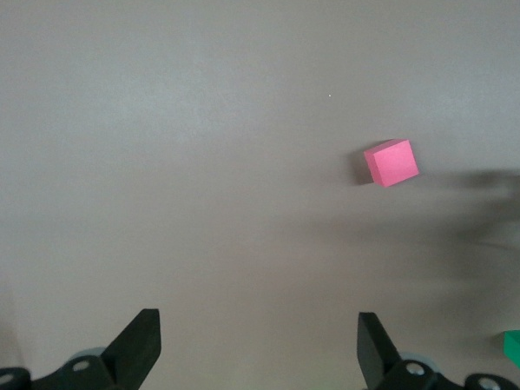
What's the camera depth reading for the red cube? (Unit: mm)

535 millimetres

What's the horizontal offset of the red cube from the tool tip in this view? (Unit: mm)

187 millimetres to the right

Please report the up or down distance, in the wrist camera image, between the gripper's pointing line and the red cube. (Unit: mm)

95 millimetres up

